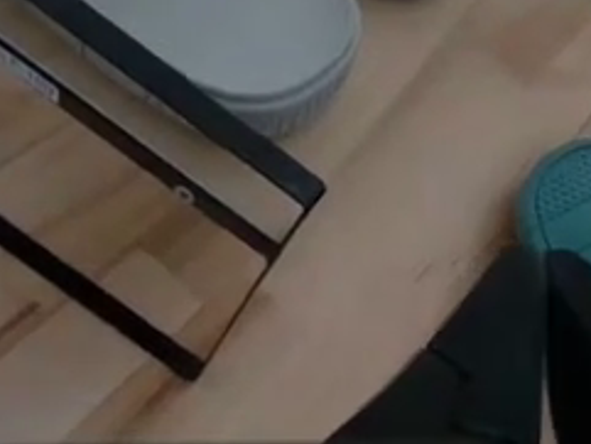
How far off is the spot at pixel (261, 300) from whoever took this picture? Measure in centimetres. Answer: About 42 cm.
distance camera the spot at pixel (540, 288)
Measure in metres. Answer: About 0.09 m.
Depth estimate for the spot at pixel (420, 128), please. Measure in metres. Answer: About 0.50 m.
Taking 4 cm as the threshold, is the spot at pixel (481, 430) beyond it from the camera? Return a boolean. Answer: True
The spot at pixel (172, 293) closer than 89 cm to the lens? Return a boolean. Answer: True
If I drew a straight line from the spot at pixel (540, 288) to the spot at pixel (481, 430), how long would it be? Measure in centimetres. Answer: About 3 cm.
